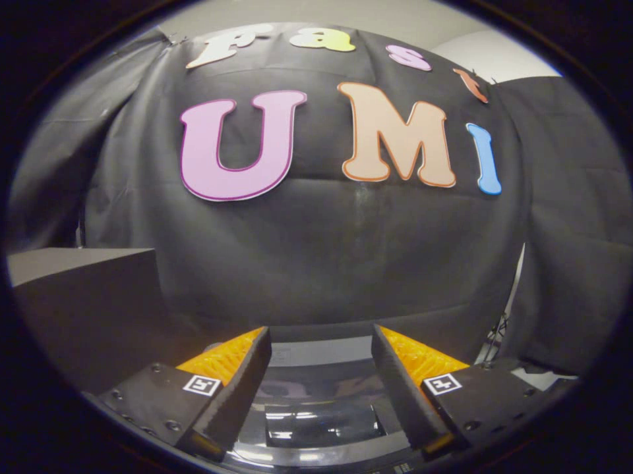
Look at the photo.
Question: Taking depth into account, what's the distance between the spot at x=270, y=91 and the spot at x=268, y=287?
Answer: 497 mm

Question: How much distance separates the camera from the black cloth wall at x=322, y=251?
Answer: 437 mm

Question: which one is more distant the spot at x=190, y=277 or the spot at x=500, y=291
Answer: The spot at x=500, y=291

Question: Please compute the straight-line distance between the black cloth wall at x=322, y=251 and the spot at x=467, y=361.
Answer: 815 mm

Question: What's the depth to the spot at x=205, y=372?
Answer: 70 mm

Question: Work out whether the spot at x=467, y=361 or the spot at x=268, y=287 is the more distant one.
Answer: The spot at x=467, y=361

